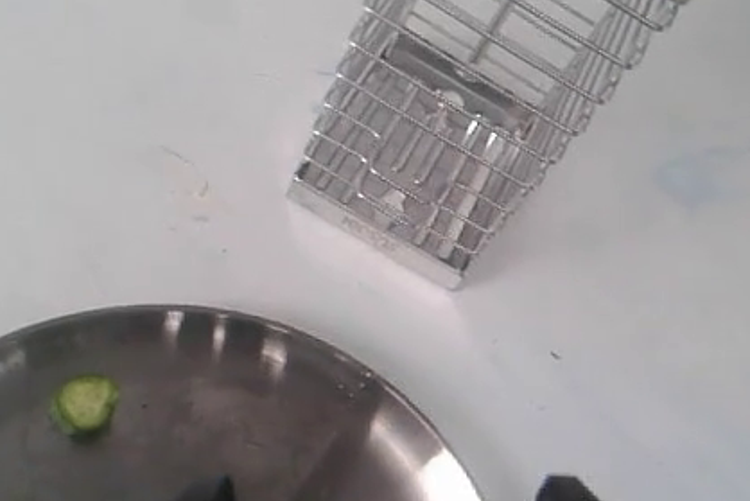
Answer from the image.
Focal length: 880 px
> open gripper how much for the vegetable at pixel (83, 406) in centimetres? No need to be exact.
Roughly 2 cm.
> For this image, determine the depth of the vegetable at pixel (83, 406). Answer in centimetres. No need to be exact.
Roughly 32 cm.
